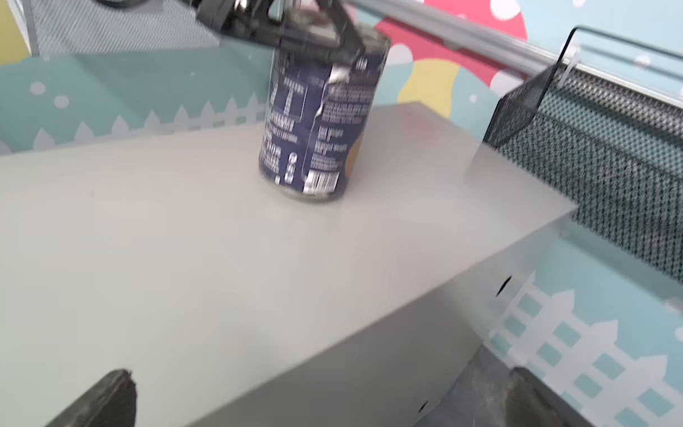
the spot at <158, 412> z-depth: 0.155 metres
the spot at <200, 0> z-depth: 0.191 metres
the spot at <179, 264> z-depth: 0.209 metres
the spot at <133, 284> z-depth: 0.193 metres
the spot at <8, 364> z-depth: 0.152 metres
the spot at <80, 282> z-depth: 0.186 metres
